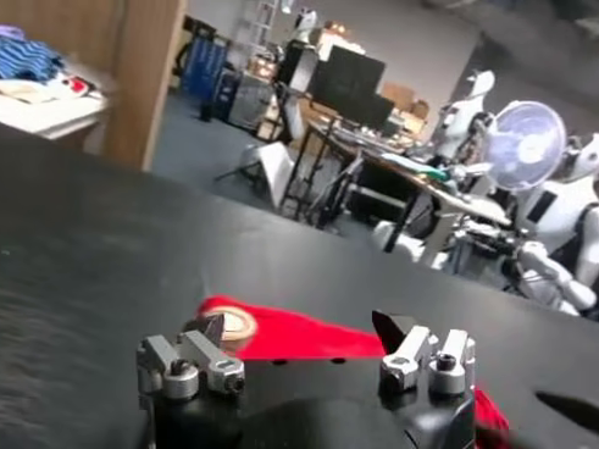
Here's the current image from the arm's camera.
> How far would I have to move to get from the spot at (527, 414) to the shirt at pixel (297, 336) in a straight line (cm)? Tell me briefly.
It comes to 25.3 centimetres.
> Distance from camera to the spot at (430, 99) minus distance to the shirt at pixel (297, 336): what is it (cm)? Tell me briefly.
The spot at (430, 99) sits 648.2 centimetres further back.
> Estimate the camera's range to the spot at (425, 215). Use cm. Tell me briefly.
Roughly 326.3 centimetres.
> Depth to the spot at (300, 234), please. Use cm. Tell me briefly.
59.5 centimetres from the camera.
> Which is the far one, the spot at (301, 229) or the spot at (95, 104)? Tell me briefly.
The spot at (95, 104) sits farther back.
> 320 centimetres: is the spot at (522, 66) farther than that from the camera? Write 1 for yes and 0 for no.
1
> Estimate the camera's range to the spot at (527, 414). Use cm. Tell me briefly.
I'd say 39.5 centimetres.
